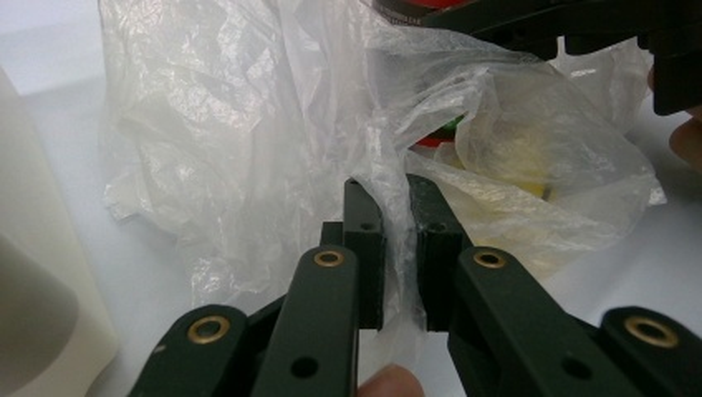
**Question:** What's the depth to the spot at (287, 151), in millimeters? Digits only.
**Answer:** 124

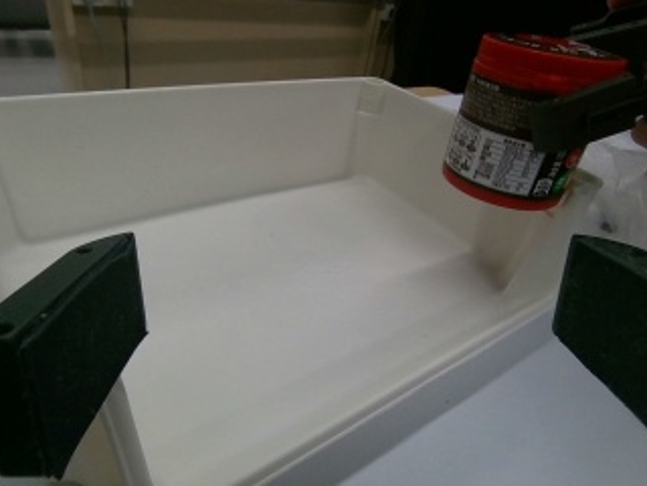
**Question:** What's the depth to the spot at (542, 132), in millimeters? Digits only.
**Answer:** 196

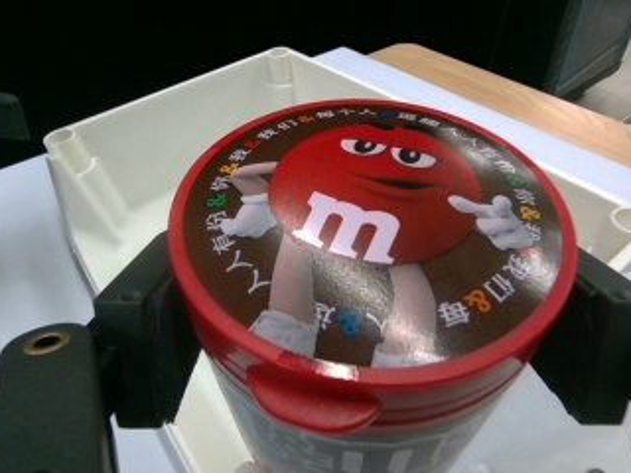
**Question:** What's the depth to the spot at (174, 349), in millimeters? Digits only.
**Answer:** 78

